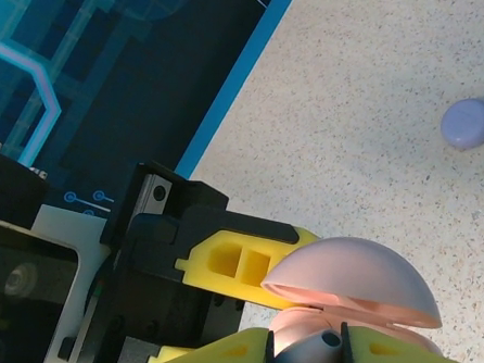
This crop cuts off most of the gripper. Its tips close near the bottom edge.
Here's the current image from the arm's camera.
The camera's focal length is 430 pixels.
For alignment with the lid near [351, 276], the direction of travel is right.
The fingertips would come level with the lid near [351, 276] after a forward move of 0.5 inches.
